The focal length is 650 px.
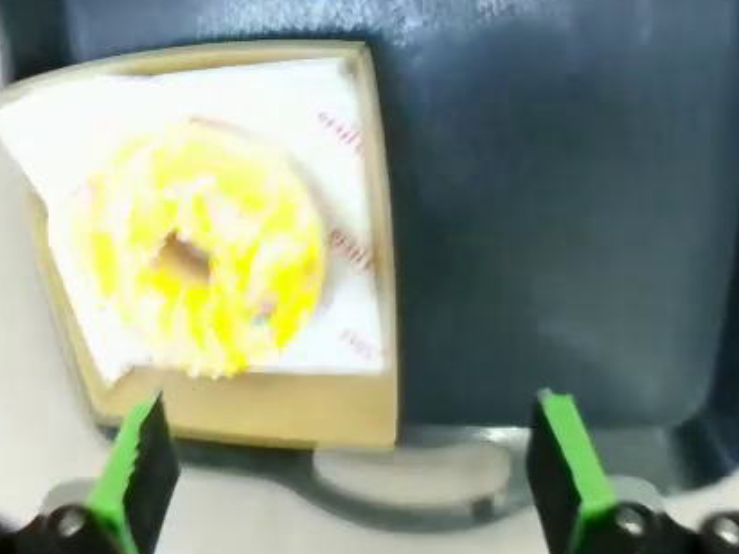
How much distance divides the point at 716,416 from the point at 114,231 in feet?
0.814

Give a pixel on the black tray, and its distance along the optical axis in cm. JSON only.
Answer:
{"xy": [572, 58], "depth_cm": 20.0}

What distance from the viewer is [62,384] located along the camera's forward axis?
30.9 cm

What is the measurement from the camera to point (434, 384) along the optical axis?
264mm

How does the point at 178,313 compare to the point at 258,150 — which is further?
the point at 178,313

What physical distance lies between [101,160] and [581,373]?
0.198m

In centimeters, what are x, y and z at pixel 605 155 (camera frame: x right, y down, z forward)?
(8.2, -4.1, 21.3)

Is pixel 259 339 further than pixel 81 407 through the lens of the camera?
No

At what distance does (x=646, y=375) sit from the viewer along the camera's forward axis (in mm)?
249

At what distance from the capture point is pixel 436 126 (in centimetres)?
21.7

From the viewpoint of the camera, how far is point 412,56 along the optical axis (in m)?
0.207

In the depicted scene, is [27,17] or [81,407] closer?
[27,17]

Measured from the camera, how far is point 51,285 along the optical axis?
23.9cm

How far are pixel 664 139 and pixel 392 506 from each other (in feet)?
0.594

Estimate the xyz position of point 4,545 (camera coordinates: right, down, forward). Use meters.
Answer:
(-0.056, 0.043, 0.085)

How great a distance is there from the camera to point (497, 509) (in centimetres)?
25.9

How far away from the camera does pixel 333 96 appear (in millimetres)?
192

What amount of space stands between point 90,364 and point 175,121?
0.391 ft

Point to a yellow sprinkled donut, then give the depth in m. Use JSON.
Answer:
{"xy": [193, 249], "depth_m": 0.214}
